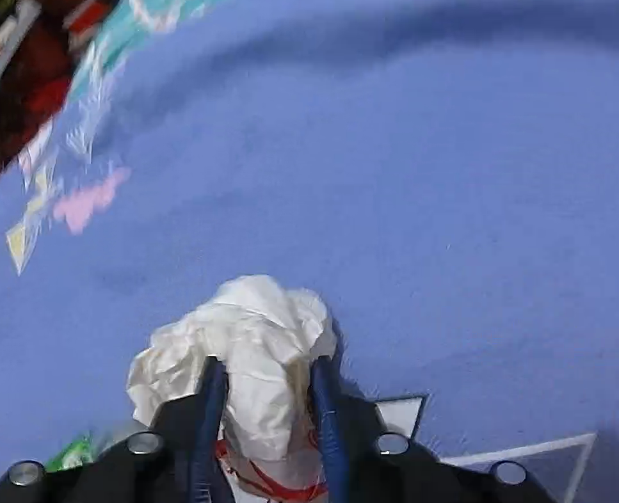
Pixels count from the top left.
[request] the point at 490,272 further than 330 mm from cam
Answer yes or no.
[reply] No.
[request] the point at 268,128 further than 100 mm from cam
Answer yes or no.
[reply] Yes.
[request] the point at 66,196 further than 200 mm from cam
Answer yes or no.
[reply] Yes.
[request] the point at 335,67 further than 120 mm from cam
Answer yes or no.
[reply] Yes.
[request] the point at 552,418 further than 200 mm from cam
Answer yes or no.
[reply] No.
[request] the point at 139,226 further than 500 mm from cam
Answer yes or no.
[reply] No.
